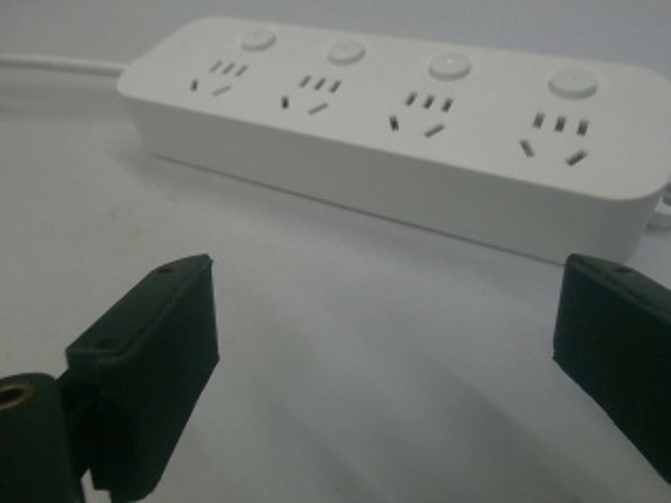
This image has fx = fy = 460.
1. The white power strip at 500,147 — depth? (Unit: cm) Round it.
Around 13 cm.
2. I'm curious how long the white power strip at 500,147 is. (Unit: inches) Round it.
Around 7 in.
